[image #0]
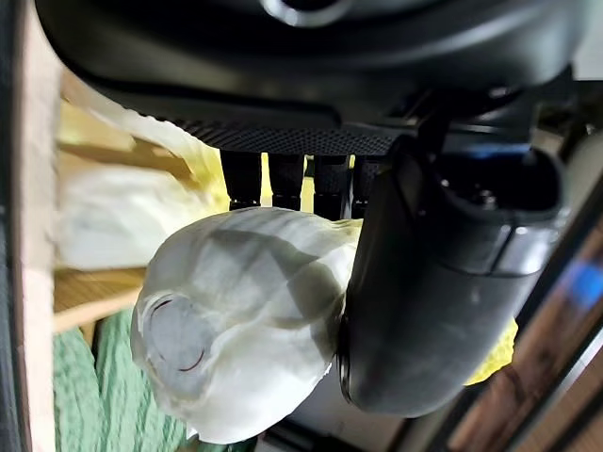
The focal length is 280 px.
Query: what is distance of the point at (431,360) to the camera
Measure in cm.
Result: 7.0 cm
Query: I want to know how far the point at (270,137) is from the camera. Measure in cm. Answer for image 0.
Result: 7.9 cm
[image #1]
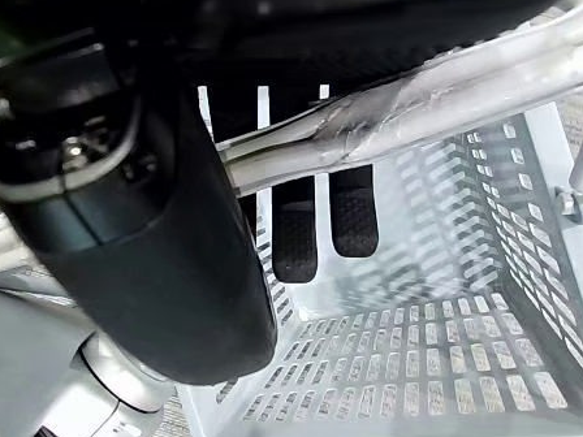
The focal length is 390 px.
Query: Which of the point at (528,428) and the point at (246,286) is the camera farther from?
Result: The point at (528,428)
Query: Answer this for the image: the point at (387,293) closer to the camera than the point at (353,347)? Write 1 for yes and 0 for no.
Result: 0
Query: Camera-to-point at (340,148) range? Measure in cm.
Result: 7.9 cm
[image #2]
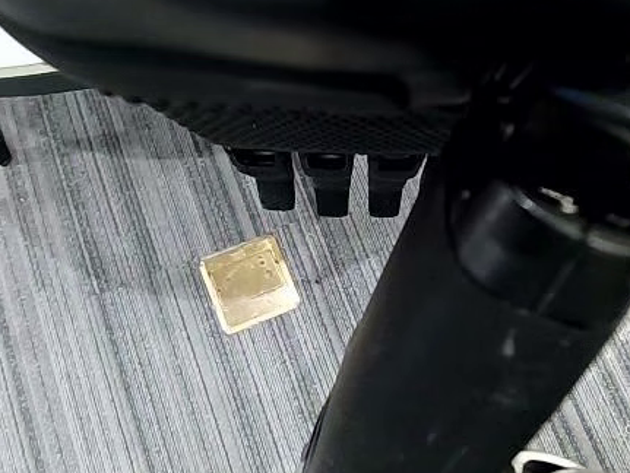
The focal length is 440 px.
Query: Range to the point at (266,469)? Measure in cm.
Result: 60.0 cm
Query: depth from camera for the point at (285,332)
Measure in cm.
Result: 65.4 cm
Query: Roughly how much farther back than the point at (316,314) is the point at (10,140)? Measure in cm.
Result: 13.3 cm
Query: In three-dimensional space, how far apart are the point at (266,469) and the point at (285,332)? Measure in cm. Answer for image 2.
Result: 19.3 cm
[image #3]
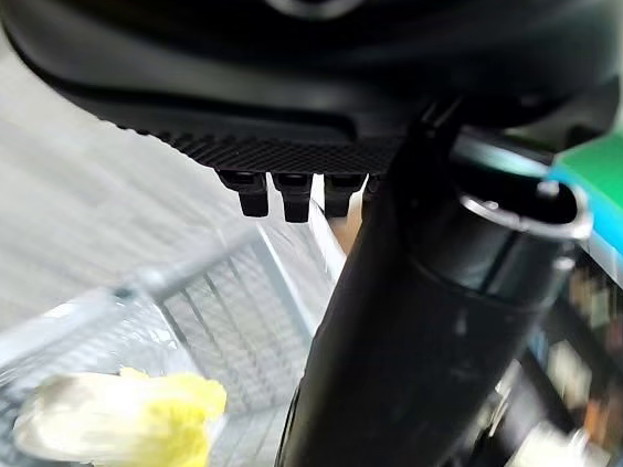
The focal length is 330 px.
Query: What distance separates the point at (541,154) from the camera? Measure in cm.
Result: 5.5 cm
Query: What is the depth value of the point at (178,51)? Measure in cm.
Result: 5.0 cm
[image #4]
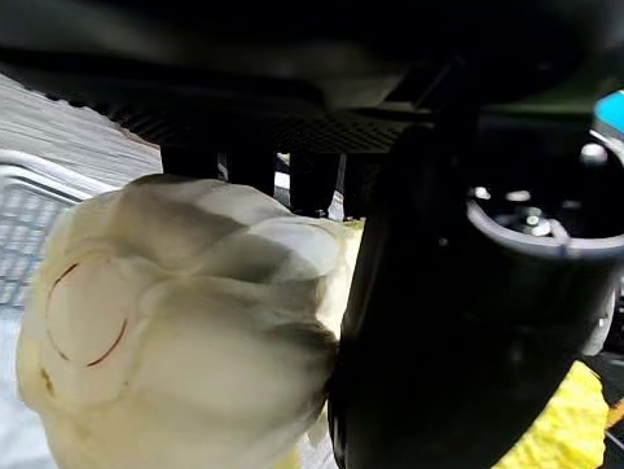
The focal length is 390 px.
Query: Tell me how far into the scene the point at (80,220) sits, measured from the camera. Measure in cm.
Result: 10.2 cm
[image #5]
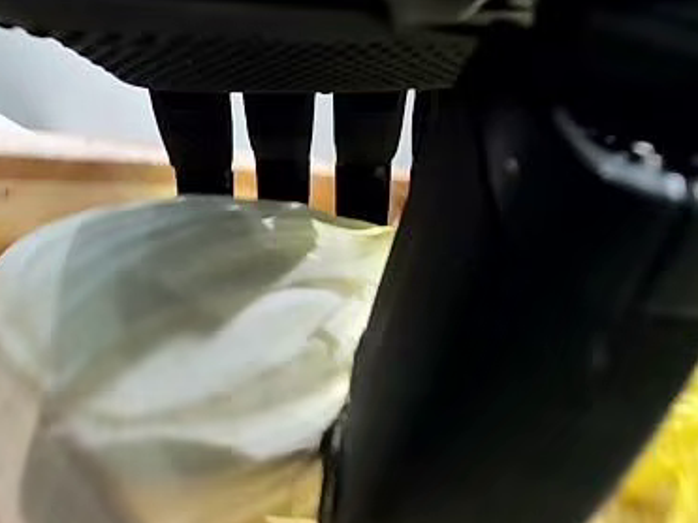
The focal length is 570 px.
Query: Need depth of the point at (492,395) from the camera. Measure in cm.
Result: 6.1 cm
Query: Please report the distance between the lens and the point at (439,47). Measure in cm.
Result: 6.2 cm
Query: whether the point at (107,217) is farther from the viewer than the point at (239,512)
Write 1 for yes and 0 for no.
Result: 1
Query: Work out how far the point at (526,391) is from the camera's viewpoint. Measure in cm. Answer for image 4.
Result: 6.6 cm
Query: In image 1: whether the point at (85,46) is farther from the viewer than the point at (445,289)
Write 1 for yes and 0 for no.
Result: 0
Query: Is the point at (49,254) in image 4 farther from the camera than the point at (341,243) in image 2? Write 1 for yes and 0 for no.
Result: 0
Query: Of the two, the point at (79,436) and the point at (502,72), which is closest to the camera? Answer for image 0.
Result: The point at (502,72)
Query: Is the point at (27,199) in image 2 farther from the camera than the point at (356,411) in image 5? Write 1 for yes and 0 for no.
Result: 1
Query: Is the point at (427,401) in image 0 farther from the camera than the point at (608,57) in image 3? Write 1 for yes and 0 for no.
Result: 1
